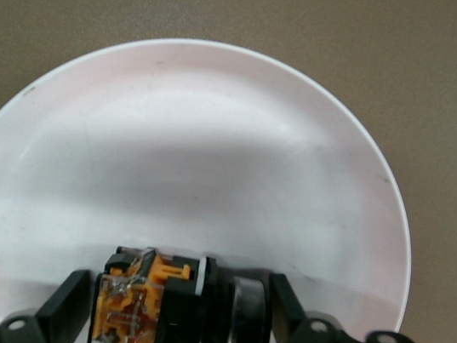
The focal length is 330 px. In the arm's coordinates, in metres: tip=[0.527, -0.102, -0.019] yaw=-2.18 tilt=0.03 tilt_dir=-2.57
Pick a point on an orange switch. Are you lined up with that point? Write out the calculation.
Orange switch: pixel (160, 312)
Where the gripper would land: (182, 283)
Gap right in the picture ≈ -0.006 m
Gap up in the picture ≈ 0.012 m, after correcting for the viewing angle (in raw pixels, the point is below the landing spot)
Picture right, in the arm's axes = (cos(yaw), sin(yaw)) = (cos(-2.18), sin(-2.18)) = (-0.572, -0.820)
Picture up, in the arm's axes = (-sin(yaw), cos(yaw)) = (0.820, -0.572)
Move = gap right × picture right + gap up × picture up = -0.006 × (-0.572, -0.820) + 0.012 × (0.820, -0.572) = (0.013, -0.002) m
Target = tip + move = (0.527, -0.102) + (0.013, -0.002) = (0.540, -0.104) m
Length of the move = √(0.013² + (-0.002)²) = 0.013 m
Lined up (within 0.02 m)? 0.013 < 0.02, so yes
